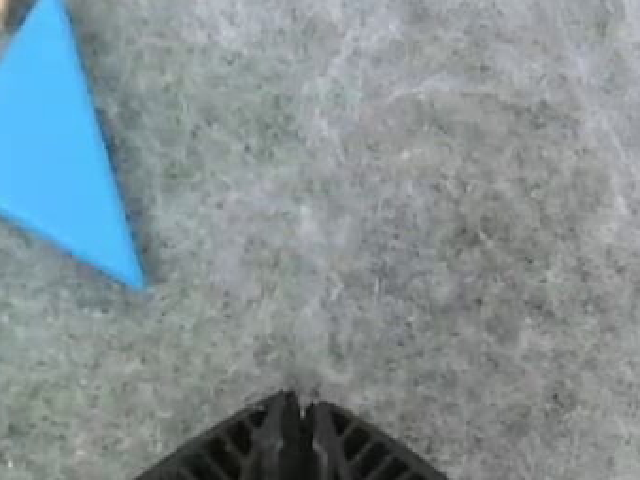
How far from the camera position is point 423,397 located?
15.6 centimetres

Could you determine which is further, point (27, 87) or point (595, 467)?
point (595, 467)

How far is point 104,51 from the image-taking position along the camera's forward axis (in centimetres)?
14.6

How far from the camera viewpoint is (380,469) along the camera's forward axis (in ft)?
0.368

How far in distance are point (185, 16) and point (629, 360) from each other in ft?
0.356

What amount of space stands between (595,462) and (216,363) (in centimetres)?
7.8

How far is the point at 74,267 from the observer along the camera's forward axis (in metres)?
0.139

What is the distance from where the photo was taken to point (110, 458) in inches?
5.37

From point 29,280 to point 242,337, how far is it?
0.036 meters

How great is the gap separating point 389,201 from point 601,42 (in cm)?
6.0

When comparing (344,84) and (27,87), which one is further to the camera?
(344,84)

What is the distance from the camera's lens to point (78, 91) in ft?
0.439

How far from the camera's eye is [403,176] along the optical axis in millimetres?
160

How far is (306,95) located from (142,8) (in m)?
0.032

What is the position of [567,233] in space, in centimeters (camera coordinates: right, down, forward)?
(4.9, -0.1, 17.1)

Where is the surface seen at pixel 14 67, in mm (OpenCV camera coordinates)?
(-46, -26, 131)

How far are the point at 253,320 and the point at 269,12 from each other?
0.182ft

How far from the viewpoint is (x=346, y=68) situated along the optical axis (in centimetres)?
16.0

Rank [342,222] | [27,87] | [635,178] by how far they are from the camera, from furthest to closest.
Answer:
1. [635,178]
2. [342,222]
3. [27,87]

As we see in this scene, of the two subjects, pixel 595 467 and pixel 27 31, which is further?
pixel 595 467

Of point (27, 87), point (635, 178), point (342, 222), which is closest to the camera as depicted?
point (27, 87)

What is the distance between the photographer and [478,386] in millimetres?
160

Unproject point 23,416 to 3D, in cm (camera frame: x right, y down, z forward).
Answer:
(-4.6, 2.7, 13.3)
